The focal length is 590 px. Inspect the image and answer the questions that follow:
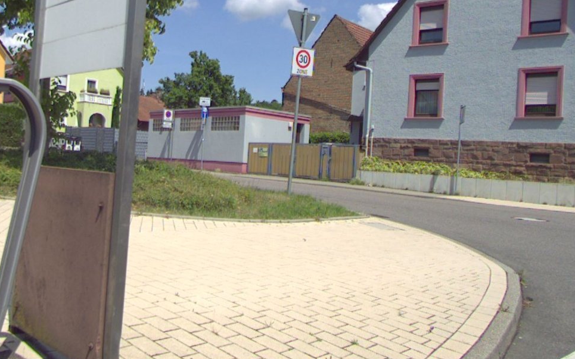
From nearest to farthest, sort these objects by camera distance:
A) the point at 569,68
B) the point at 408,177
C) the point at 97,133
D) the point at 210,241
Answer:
the point at 210,241
the point at 569,68
the point at 408,177
the point at 97,133

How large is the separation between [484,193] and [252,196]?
13.4m

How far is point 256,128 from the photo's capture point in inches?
1189

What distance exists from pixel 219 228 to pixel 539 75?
697 inches

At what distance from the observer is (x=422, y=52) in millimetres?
24935

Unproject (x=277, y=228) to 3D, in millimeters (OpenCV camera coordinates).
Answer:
(-173, 720, 9118)

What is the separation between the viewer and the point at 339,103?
39021 millimetres

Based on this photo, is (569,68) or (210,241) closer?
(210,241)

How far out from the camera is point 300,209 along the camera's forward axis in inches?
436

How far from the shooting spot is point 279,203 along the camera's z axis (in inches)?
443

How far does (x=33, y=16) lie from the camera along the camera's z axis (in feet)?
28.4

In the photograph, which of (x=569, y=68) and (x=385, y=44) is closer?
(x=569, y=68)

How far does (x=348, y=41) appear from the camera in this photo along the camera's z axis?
127 ft

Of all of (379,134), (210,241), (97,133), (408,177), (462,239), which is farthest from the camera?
(97,133)

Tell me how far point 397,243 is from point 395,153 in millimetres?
16759

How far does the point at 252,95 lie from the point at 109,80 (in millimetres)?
16397

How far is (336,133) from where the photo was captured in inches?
1421

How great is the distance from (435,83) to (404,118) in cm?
174

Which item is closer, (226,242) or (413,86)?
(226,242)

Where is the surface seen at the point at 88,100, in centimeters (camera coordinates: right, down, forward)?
(-1702, -653, 4860)

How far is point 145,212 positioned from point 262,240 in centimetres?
232

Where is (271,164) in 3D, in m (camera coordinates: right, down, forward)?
(-0.83, -0.72, 28.86)

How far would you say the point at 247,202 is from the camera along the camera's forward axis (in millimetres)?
11235
